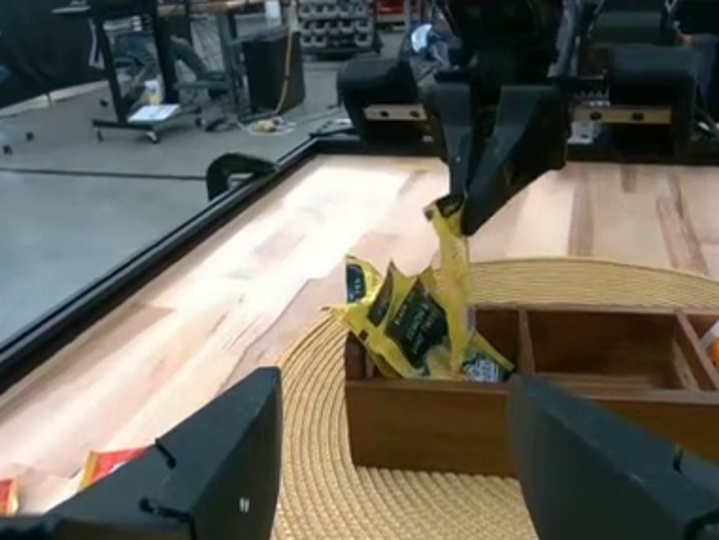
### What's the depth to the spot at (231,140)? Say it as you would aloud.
Four hundred centimetres

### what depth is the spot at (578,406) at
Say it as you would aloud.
Nine centimetres

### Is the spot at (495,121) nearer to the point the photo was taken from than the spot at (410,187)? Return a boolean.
True

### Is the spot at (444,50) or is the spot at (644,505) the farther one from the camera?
The spot at (444,50)

